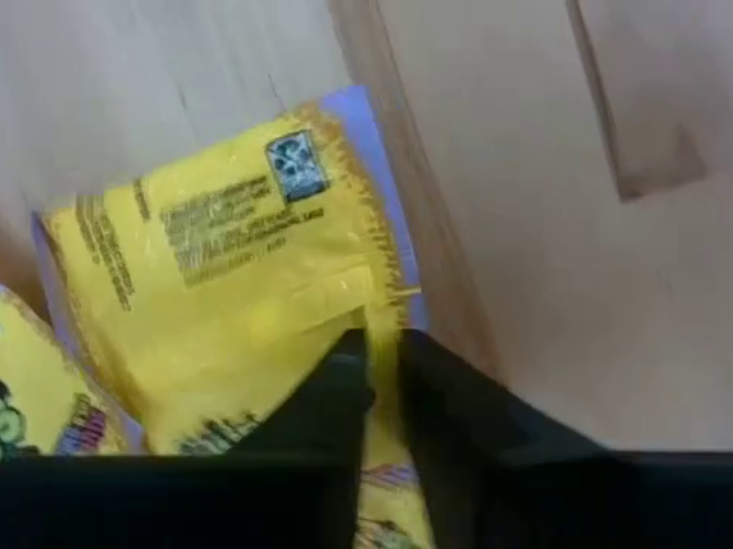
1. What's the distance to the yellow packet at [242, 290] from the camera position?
About 9.3cm
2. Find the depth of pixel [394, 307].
About 9.3cm
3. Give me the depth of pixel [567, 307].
About 8.2cm
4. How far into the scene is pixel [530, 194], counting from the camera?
About 7.8cm
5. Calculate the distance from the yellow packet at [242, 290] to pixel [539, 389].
About 5.6cm
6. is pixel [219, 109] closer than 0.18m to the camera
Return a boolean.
True
